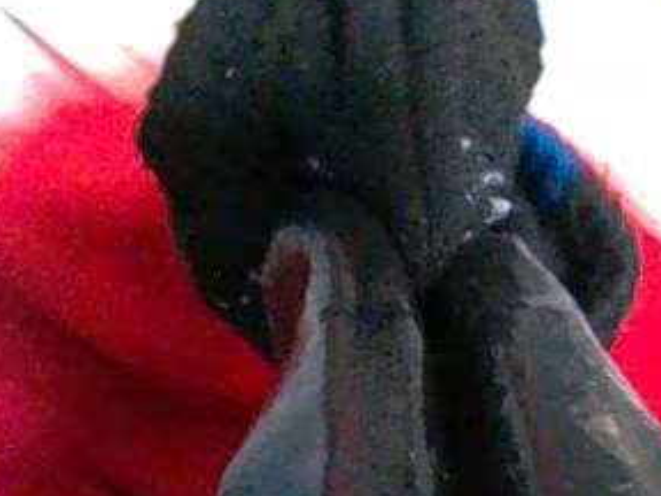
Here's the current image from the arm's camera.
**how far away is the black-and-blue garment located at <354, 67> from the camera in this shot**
Around 10.0 cm

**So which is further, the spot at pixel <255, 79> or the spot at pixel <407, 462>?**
The spot at pixel <255, 79>

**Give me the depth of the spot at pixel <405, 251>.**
Around 8.8 cm

